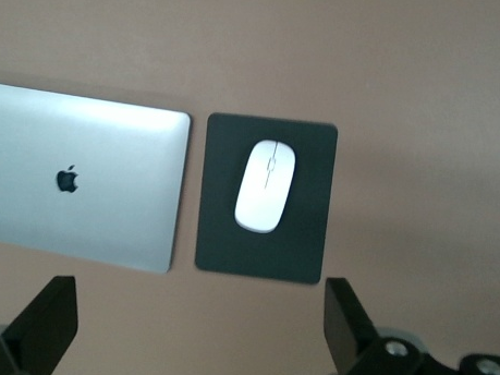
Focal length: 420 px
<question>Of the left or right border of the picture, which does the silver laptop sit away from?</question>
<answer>right</answer>
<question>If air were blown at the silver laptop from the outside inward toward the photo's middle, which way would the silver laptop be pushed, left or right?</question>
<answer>right</answer>
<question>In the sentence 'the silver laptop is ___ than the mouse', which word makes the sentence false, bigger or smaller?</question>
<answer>smaller</answer>
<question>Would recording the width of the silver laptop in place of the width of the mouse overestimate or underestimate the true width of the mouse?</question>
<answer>overestimate</answer>
